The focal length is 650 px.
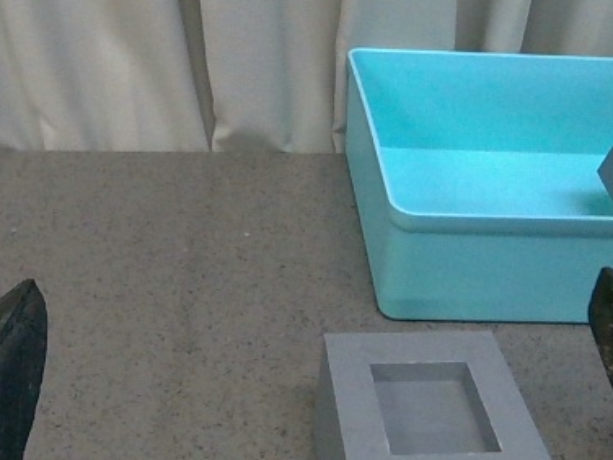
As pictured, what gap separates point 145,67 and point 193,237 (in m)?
0.16

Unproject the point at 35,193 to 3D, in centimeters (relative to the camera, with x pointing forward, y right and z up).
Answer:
(54.6, -23.5, 3.1)

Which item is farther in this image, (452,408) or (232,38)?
(232,38)

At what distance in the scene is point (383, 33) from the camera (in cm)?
56.8

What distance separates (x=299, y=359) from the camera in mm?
431

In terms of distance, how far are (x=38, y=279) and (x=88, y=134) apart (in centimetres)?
18.4

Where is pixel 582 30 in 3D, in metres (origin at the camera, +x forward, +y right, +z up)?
(0.602, 0.251, 0.183)

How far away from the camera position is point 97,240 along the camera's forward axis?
1.656ft

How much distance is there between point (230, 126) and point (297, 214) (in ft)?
0.36

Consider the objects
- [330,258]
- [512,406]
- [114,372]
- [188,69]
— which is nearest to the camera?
[512,406]

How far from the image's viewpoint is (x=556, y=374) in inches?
17.41

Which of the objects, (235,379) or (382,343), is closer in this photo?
(382,343)

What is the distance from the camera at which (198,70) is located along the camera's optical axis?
57.2cm

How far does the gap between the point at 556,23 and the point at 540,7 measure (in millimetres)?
24

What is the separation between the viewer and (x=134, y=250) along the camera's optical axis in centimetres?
50.0

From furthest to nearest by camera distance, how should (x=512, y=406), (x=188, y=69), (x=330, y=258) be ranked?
(x=188, y=69) → (x=330, y=258) → (x=512, y=406)

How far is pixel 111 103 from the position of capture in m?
0.58

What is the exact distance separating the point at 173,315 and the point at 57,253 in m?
0.11

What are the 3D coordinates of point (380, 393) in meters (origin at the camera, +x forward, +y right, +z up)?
(0.333, 0.036, -0.080)

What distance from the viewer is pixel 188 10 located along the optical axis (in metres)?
0.54

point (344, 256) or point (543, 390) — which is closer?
point (543, 390)

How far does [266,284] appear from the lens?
483mm

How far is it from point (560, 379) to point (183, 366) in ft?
0.79
